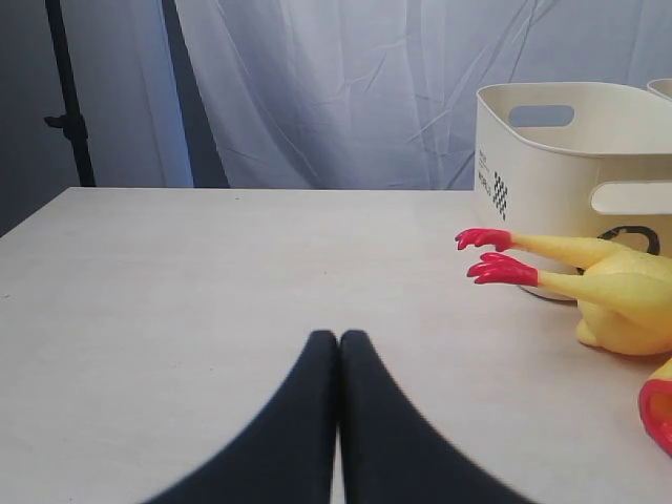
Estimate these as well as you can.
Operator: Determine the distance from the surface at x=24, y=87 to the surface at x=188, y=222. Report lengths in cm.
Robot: 53.8 centimetres.
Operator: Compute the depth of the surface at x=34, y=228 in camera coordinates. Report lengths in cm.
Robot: 61.9 centimetres.
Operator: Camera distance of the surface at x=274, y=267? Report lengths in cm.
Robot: 52.9 centimetres.
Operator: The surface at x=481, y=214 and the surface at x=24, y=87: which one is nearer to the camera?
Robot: The surface at x=481, y=214.
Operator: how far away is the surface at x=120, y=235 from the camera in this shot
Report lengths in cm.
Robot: 59.6 centimetres.
